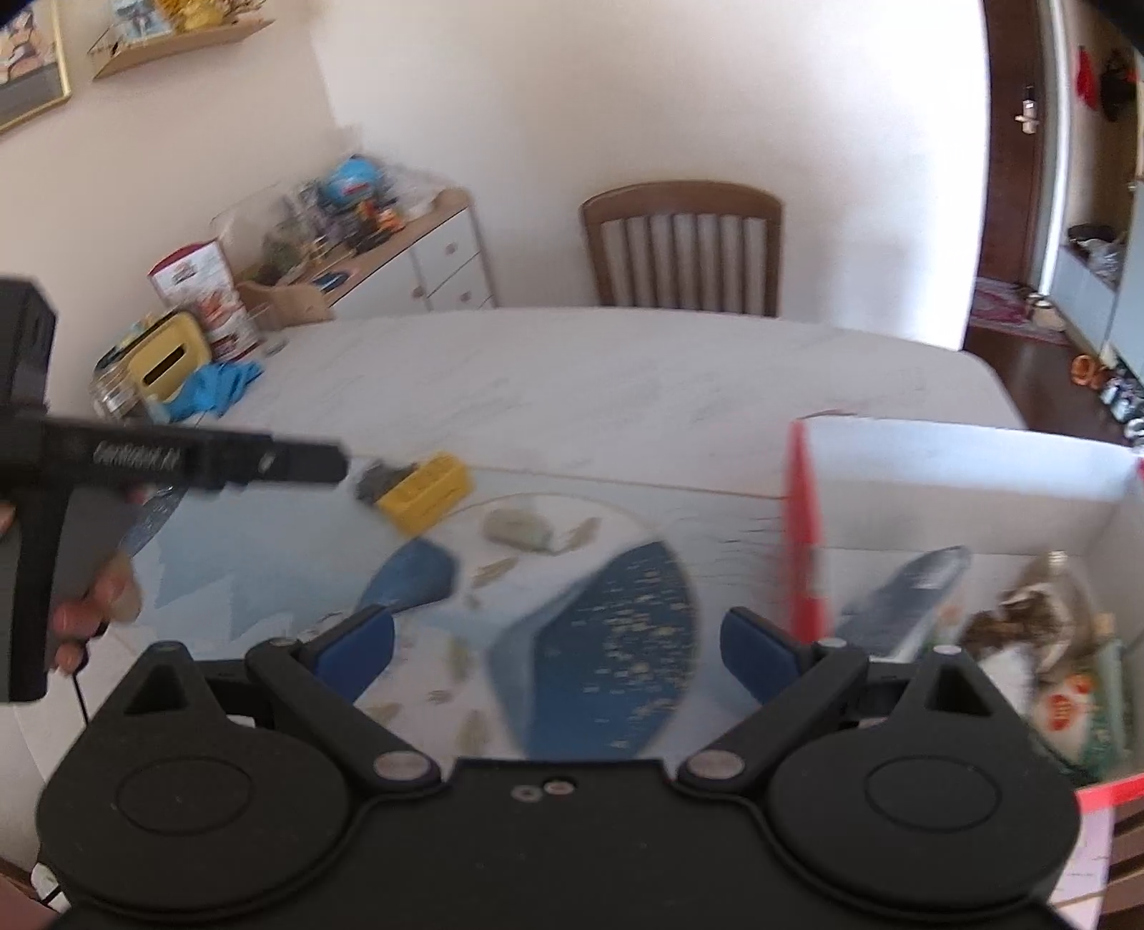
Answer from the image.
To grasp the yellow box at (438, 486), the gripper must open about 4 centimetres.
